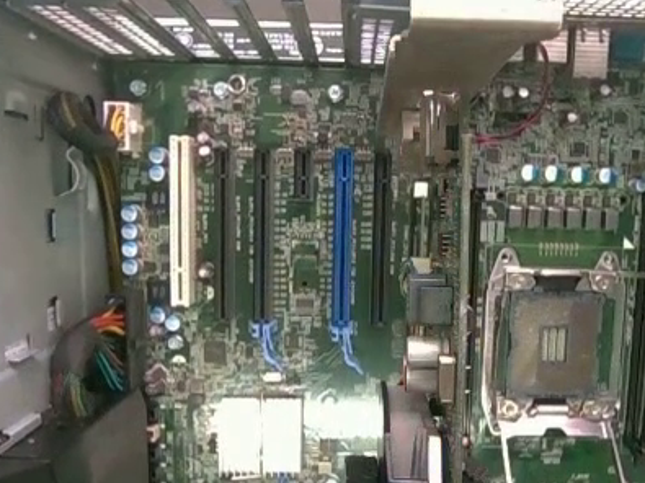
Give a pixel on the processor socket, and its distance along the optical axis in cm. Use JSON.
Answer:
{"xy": [547, 341], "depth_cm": 33.7}

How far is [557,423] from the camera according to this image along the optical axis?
0.331m

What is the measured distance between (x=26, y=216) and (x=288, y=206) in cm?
12.4

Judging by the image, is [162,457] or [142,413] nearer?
[142,413]

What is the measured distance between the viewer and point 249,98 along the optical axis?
0.338m

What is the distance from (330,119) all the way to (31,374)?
0.599ft

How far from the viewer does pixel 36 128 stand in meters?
0.275

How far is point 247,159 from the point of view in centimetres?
34.0

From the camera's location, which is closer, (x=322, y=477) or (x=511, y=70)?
(x=511, y=70)

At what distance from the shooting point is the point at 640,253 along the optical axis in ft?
1.083

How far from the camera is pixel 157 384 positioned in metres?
0.347

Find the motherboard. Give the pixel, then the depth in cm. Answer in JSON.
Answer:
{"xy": [286, 366], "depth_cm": 34.5}

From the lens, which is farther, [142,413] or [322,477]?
[322,477]

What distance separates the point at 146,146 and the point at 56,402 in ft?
0.439

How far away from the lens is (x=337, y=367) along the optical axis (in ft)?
1.130

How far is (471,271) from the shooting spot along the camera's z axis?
1.103ft

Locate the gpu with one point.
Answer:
[410, 447]

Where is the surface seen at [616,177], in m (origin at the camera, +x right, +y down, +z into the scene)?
(0.156, -0.035, 0.330)

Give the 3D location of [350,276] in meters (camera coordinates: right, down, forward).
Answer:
(0.015, 0.019, 0.340)

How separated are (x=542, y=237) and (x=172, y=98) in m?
0.206
